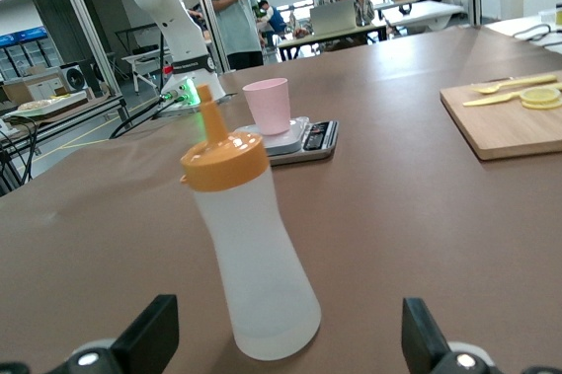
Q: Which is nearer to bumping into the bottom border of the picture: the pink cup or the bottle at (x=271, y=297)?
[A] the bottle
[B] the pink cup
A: [A] the bottle
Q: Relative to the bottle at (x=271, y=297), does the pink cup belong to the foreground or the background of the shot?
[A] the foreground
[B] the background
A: [B] the background
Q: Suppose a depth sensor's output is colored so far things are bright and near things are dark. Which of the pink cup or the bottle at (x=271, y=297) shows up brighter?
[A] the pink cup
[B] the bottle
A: [A] the pink cup
